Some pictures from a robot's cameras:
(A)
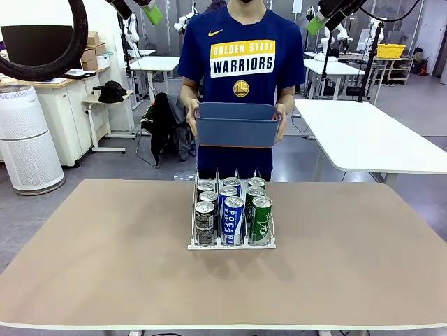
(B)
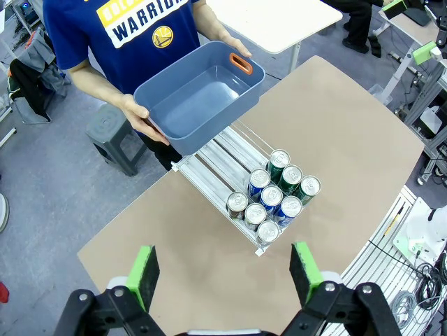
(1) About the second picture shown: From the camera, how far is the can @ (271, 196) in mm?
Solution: Close to 591 millimetres.
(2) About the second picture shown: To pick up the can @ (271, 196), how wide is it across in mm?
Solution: About 52 millimetres.
